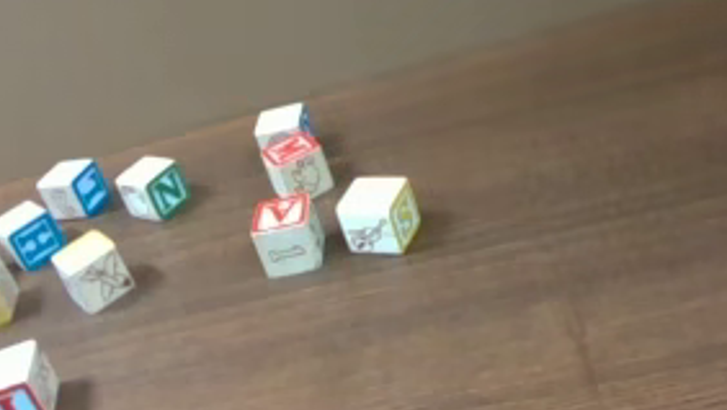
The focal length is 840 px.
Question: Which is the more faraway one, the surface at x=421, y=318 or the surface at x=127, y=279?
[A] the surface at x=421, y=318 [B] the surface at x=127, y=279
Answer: B

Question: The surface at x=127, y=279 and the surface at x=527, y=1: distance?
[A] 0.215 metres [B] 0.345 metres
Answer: B

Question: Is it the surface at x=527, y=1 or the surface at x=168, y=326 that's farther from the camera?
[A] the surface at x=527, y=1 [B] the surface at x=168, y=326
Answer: A

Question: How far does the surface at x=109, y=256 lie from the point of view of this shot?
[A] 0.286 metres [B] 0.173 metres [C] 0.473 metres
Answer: C

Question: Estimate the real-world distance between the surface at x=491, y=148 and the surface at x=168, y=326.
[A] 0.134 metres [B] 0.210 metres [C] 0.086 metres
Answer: B

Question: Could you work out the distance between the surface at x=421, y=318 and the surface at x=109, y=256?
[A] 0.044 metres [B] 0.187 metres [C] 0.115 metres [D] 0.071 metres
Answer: B

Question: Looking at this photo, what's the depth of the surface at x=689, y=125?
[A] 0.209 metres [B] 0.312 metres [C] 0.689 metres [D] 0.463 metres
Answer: D

